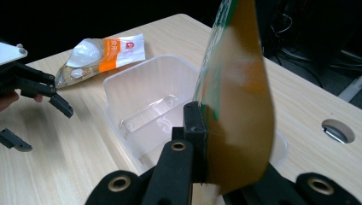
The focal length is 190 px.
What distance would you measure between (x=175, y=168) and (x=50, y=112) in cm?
37.9

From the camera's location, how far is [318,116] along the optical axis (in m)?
0.34

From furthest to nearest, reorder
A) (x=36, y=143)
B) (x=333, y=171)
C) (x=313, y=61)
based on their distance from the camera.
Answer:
1. (x=313, y=61)
2. (x=36, y=143)
3. (x=333, y=171)

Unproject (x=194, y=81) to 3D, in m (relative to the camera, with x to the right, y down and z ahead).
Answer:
(0.022, -0.033, 0.292)

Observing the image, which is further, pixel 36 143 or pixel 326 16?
pixel 326 16

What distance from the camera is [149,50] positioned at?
48.2cm

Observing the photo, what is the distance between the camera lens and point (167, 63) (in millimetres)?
317

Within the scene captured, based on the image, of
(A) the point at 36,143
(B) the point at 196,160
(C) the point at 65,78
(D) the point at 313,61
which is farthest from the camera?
(D) the point at 313,61

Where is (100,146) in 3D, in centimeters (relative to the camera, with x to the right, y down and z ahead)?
(-12.9, 7.2, 30.0)

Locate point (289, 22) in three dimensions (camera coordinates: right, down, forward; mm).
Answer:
(844, -617, 1425)

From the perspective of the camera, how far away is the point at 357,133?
1.036 feet

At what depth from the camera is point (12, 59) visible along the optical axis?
22.5cm

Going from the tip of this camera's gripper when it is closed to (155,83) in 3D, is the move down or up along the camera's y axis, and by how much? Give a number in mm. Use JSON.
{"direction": "up", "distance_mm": 41}

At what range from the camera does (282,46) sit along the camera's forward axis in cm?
156.3

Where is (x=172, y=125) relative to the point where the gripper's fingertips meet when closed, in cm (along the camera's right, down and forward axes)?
(-2.1, 2.9, 18.1)

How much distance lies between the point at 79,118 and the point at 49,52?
0.49 meters

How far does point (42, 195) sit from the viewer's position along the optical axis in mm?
252

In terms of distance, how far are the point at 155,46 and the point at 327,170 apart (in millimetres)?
439

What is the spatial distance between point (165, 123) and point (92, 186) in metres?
0.14

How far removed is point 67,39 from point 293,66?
1547 mm

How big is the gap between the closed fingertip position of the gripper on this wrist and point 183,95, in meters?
0.23

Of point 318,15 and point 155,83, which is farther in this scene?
point 318,15

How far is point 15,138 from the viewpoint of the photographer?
0.760 ft

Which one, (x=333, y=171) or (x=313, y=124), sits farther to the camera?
(x=313, y=124)

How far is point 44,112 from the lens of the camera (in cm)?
35.0

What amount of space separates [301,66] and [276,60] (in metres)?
0.20

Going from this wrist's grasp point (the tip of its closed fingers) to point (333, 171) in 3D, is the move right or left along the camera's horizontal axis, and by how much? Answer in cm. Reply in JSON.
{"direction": "right", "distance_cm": 21.6}
